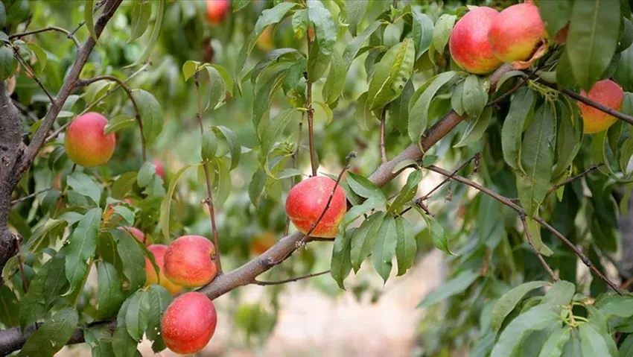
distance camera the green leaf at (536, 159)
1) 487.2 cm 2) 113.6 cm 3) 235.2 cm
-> 2
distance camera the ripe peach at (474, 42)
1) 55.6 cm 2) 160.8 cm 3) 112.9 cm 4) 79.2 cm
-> 3
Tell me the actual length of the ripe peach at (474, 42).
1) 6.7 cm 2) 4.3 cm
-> 1
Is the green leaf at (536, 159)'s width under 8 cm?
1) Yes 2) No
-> 1
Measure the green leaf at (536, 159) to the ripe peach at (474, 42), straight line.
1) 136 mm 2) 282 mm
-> 1
